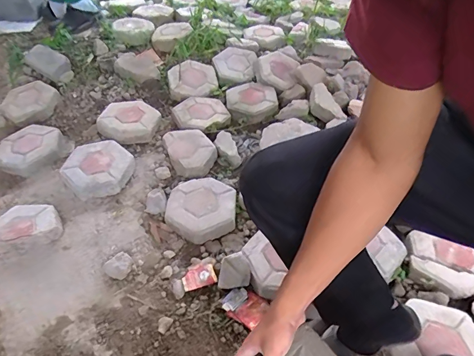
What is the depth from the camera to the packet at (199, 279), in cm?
91.2
